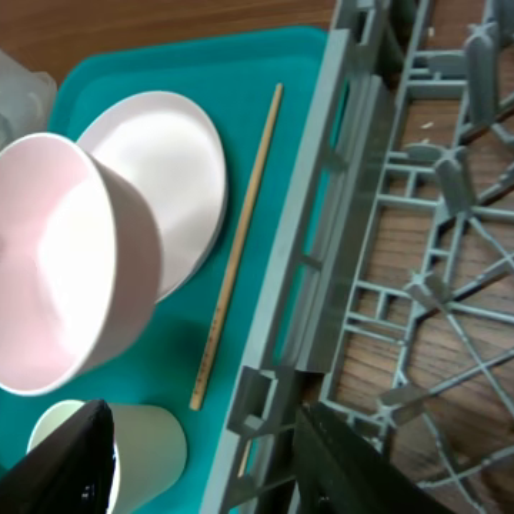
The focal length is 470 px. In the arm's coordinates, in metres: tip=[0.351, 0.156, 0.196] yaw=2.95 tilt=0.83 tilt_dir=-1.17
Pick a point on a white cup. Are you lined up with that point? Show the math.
White cup: pixel (152, 447)
Where the gripper would land if lowered vertically: (387, 388)
Offset right in the image ≈ -0.132 m
Offset up in the image ≈ -0.037 m
Image right, in the arm's axes = (cos(yaw), sin(yaw)) = (cos(2.95), sin(2.95)) = (-0.982, 0.190)
Image up, in the arm's axes = (-sin(yaw), cos(yaw)) = (-0.190, -0.982)
Move = offset right × image right + offset up × image up = -0.132 × (-0.982, 0.190) + (-0.037) × (-0.190, -0.982) = (0.137, 0.011) m
New position = tip + move = (0.351, 0.156) + (0.137, 0.011) = (0.488, 0.167) m
Distance to move = √(0.137² + 0.011²) = 0.137 m
Lined up (within 0.02 m)? 0.137 ≥ 0.02, so no
